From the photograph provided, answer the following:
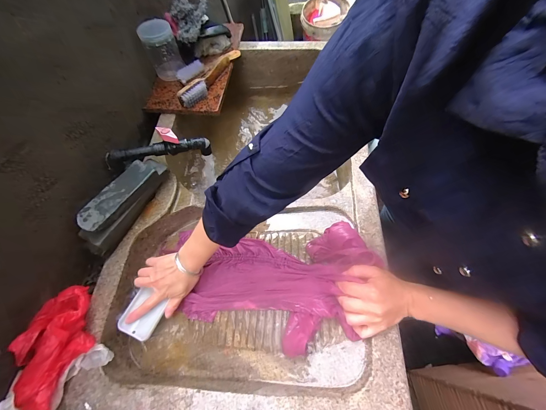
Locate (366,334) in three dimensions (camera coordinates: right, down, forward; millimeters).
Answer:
(148, 205, 375)

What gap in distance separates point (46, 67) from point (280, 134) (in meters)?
0.41

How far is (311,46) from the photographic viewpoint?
737 mm

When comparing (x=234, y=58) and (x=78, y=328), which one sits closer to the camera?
(x=78, y=328)

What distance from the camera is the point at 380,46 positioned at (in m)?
0.17

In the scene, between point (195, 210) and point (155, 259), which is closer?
point (155, 259)

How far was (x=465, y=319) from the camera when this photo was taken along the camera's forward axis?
0.32 meters

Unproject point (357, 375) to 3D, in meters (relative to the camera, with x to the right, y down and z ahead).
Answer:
(0.132, 0.268, 0.371)

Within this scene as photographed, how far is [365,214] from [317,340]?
0.836 feet

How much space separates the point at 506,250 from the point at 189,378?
485 millimetres

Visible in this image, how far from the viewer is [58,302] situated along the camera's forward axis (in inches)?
15.29

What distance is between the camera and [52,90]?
14.96 inches

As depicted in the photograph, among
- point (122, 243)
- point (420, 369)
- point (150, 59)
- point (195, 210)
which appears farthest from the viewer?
point (420, 369)

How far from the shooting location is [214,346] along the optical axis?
438 millimetres

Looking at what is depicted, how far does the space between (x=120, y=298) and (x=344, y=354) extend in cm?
41.9

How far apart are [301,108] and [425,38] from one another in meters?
0.11

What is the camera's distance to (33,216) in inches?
14.24

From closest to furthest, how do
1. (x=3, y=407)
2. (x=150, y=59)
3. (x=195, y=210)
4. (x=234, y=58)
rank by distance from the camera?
(x=3, y=407)
(x=195, y=210)
(x=150, y=59)
(x=234, y=58)

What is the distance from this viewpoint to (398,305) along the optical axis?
36.9 cm

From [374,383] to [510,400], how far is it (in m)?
0.48

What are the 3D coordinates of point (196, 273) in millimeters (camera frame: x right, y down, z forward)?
(-144, 129, 447)

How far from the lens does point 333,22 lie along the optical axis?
4.660ft

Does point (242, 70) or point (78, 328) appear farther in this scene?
point (242, 70)
